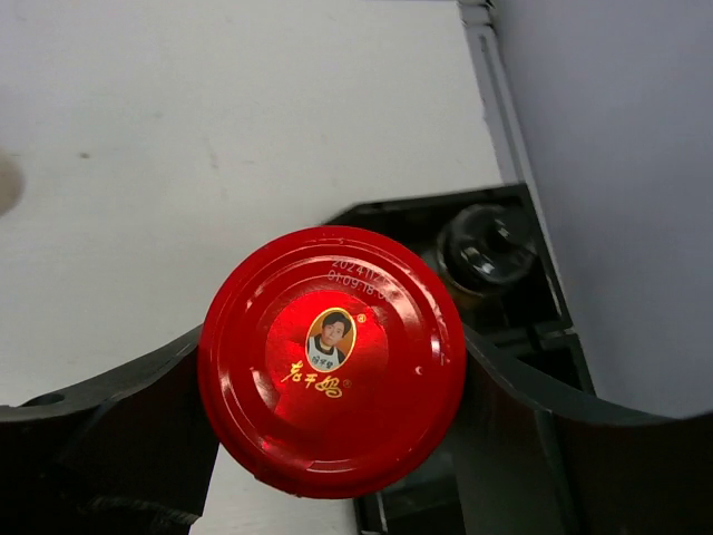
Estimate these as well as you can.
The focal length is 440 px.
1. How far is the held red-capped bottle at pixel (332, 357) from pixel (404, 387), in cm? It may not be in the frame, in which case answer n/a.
Roughly 1.8 cm in a straight line.
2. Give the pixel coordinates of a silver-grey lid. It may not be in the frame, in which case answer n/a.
n/a
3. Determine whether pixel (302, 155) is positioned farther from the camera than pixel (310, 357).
yes
